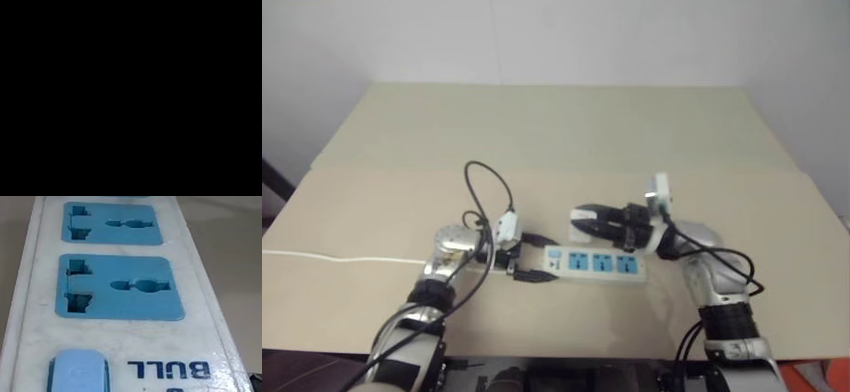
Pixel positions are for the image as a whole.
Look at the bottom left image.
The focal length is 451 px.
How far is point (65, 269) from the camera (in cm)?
13.1
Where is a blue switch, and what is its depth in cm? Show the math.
Pixel: (80, 385)
Endpoints: (48, 386), (109, 386)
Size in the image = 109 − 48 = 61 px
Physical size ≈ 1.3 cm
Distance = focal length × physical size / size in the image = 451 × 1.3 / 61 = 9.6 cm
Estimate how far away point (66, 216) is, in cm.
15.9
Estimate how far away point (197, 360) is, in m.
0.102
